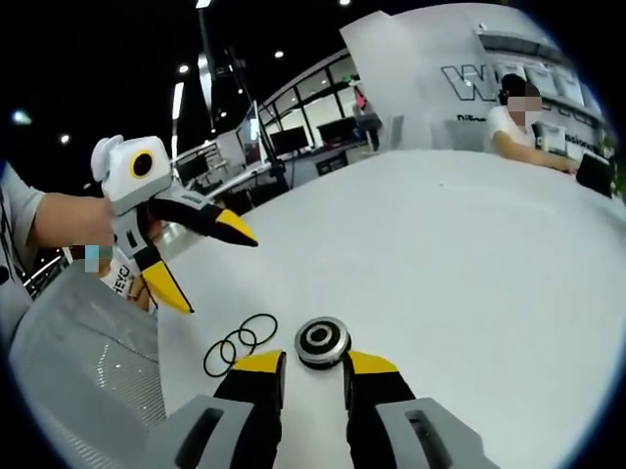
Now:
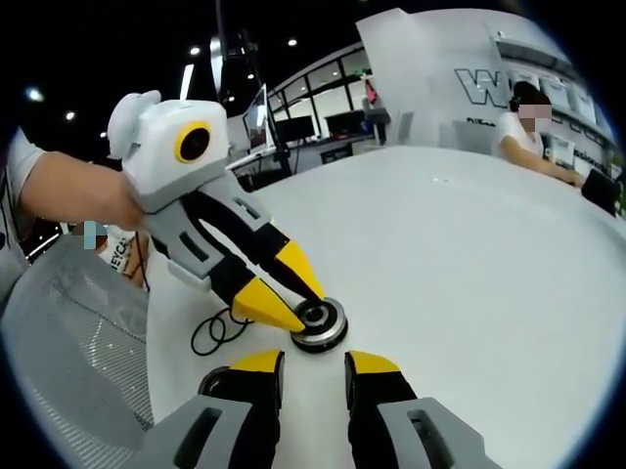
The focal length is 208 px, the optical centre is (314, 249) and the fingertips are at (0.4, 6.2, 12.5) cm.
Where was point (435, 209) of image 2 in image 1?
[431, 216]
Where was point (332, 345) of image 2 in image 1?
[335, 362]
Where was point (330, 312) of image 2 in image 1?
[333, 332]
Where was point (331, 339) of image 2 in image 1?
[335, 356]
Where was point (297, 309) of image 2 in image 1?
[302, 329]
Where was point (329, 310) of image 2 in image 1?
[332, 330]
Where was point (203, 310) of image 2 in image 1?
[213, 333]
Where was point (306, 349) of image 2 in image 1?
[311, 366]
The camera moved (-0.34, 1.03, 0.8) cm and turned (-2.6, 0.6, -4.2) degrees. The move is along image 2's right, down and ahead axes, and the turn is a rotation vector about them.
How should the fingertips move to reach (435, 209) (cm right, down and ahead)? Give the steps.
Same point in image 1: (431, 216)
Lens distortion: too large to triangulate
Depth ~ 28.0 cm
Right of the camera ~ 18.8 cm
Down from the camera ~ -6.2 cm
Offset = (right, down, depth) - fingertips = (18.8, -6.2, 28.0) - (0.4, 6.2, 12.5) = (18.4, -12.4, 15.5) cm
Between the fingers? no
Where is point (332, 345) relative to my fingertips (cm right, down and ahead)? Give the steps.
Same point in image 1: (335, 362)
Lens distortion: too large to triangulate
Depth ~ 13.3 cm
Right of the camera ~ 1.2 cm
Down from the camera ~ 6.7 cm
Offset = (right, down, depth) - fingertips = (1.2, 6.7, 13.3) - (0.4, 6.2, 12.5) = (0.8, 0.5, 0.8) cm
Between the fingers? maybe
